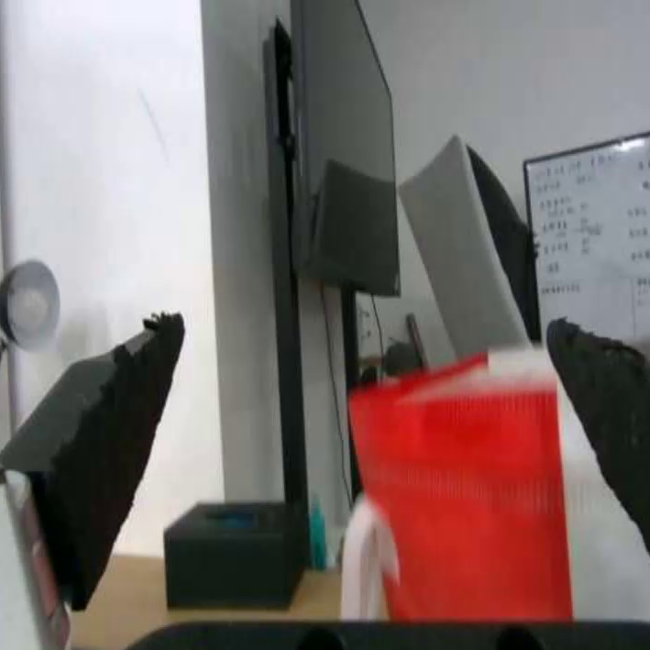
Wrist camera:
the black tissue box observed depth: 68.8 centimetres
